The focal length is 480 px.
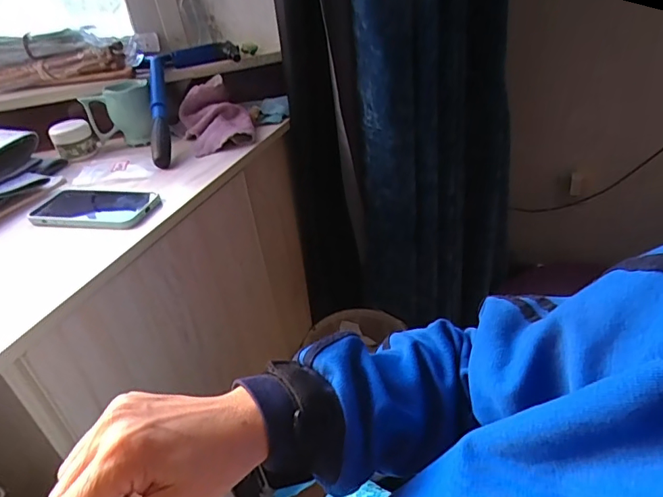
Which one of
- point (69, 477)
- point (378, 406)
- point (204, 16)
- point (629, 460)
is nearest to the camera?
point (629, 460)

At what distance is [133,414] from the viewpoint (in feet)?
0.82

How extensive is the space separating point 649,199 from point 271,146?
0.99m

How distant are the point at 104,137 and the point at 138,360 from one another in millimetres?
427

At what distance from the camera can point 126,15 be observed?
865 millimetres

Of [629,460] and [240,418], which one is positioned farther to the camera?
[240,418]

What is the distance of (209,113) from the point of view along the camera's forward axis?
0.80m

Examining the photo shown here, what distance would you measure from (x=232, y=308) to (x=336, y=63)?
431 mm

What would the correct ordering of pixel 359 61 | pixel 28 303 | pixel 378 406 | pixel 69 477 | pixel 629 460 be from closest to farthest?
pixel 629 460, pixel 69 477, pixel 378 406, pixel 28 303, pixel 359 61

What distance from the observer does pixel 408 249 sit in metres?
0.97

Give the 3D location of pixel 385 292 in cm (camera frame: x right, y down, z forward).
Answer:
(12.1, 9.9, 107.0)

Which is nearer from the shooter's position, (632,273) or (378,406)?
(632,273)

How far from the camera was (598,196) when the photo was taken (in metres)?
1.18

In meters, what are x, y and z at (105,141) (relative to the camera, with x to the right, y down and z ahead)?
(-0.389, -0.185, 0.822)

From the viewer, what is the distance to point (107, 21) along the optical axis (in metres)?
0.90

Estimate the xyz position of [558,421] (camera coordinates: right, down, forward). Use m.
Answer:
(0.108, 0.082, 0.226)

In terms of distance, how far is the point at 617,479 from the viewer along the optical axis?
0.21 m

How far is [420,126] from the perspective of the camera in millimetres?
820

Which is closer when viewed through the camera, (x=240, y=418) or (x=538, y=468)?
(x=538, y=468)

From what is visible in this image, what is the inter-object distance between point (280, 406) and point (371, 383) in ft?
0.22

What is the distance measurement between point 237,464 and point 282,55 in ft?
2.28

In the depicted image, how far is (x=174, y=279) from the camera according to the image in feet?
2.08

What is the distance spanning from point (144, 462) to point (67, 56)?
780mm
